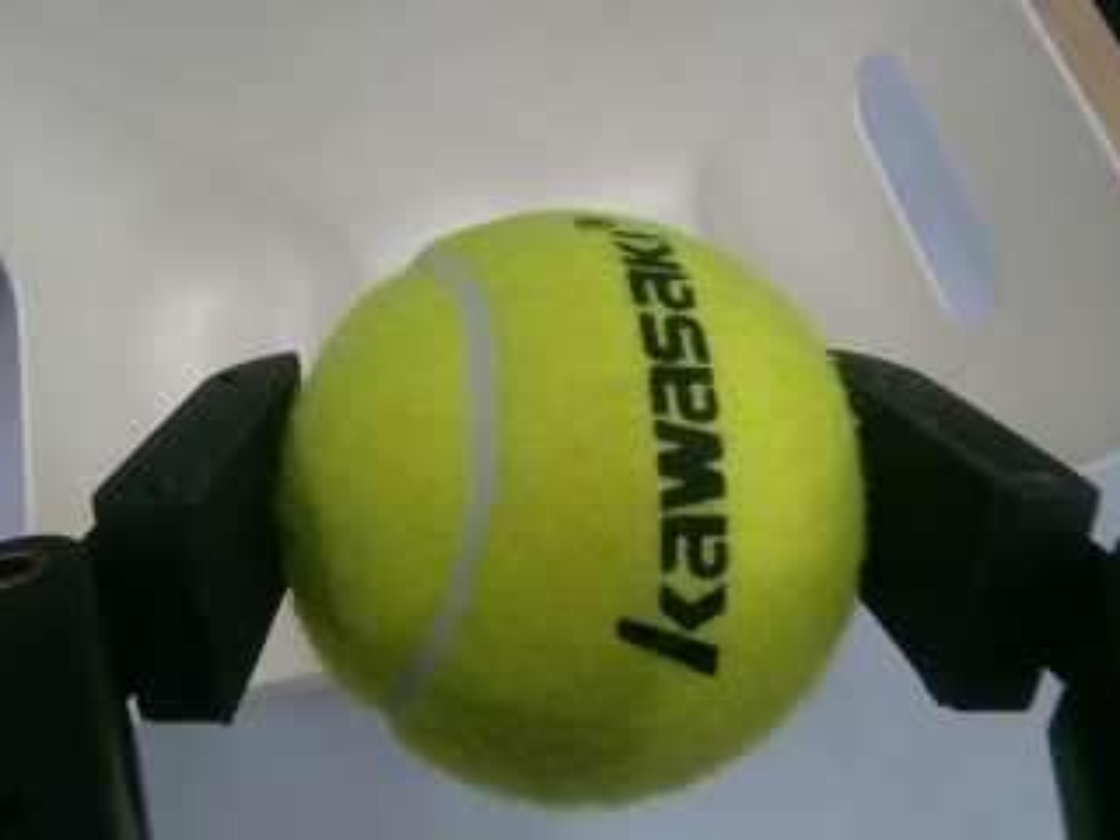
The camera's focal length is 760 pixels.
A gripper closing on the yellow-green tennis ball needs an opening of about 6.4 cm.
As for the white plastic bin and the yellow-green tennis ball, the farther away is the white plastic bin.
